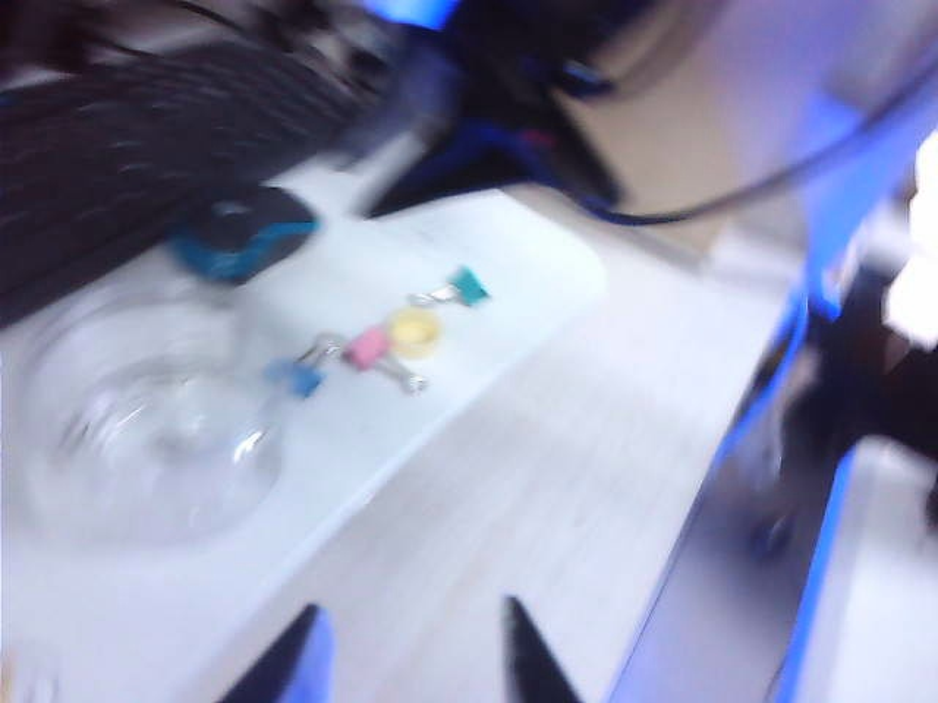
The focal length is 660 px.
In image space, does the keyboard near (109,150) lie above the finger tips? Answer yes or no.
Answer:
Yes.
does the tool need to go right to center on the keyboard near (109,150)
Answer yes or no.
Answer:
No.
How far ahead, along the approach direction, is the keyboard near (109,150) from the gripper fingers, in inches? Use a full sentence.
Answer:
The fingertips would draw even with the keyboard near (109,150) after a forward move of 14.0in.
